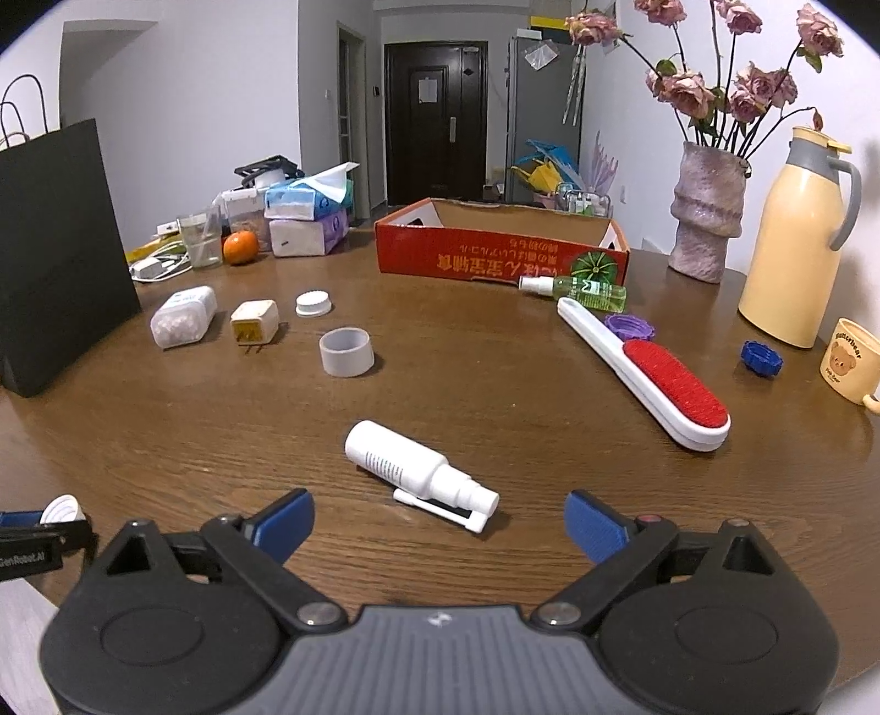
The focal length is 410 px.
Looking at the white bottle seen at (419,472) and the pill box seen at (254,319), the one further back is the pill box.
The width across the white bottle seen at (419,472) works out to 3.5 centimeters.
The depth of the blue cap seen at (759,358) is 34.6 centimeters.
